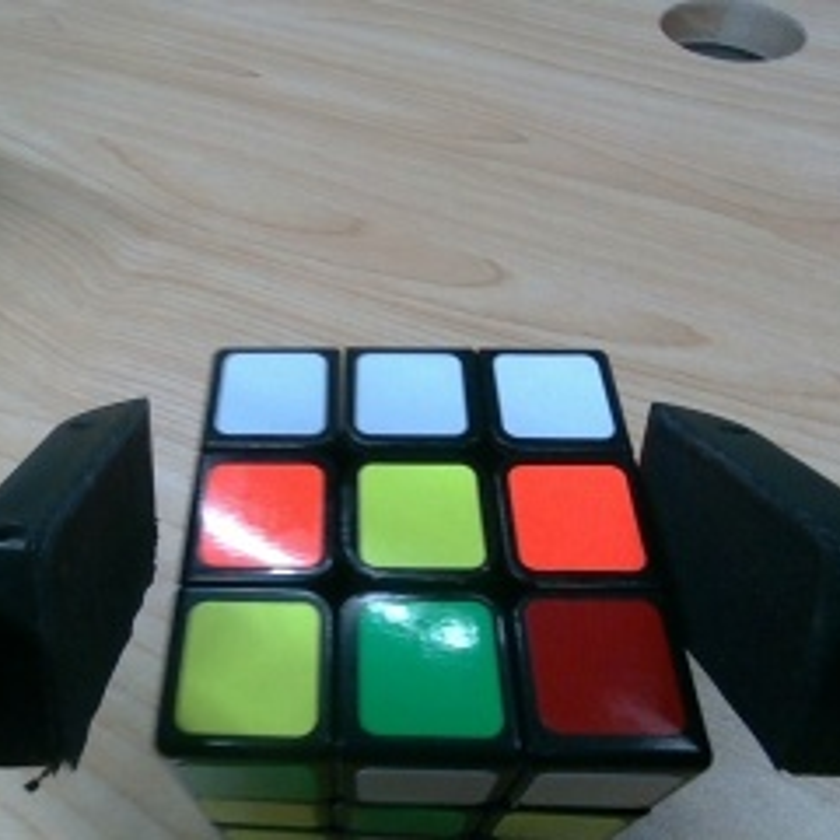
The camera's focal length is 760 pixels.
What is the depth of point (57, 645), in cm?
6.8
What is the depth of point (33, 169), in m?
0.239
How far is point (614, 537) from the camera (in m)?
0.076
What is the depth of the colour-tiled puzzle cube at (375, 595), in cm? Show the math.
Actual span ≈ 4.8 cm
Opposite edges: (180, 595), (666, 595)
Span in pixels = 666 − 180 = 486 px
Distance = focal length × actual span / span in pixels = 760 × 4.8 / 486 = 7.5 cm
